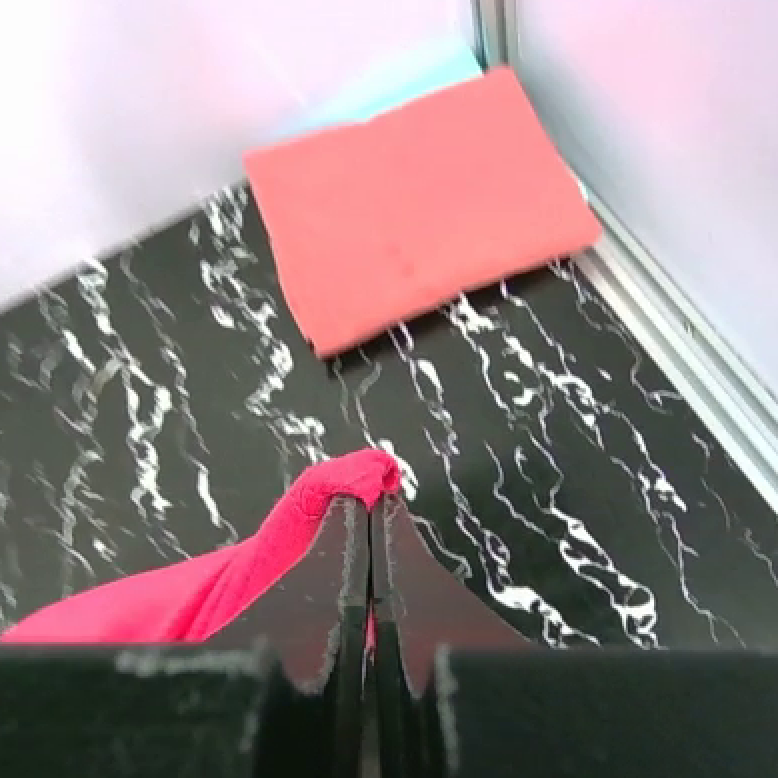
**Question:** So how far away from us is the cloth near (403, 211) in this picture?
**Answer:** About 645 mm.

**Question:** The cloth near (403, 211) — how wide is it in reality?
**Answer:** About 247 mm across.

